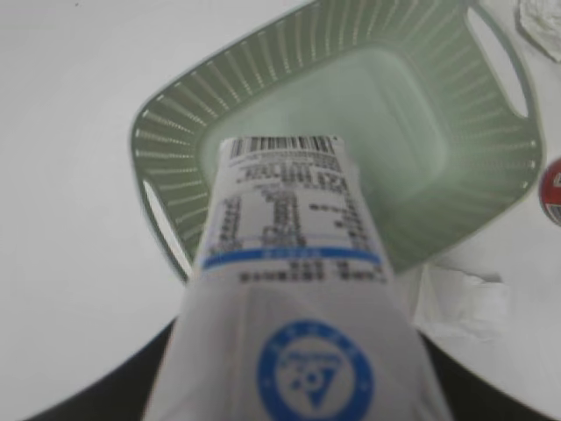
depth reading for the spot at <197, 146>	319 mm
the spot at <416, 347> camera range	83 mm
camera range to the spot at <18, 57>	330 mm
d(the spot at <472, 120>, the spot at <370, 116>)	69 mm
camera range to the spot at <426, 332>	319 mm
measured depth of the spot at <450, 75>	292 mm
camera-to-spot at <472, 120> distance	291 mm
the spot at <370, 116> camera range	319 mm
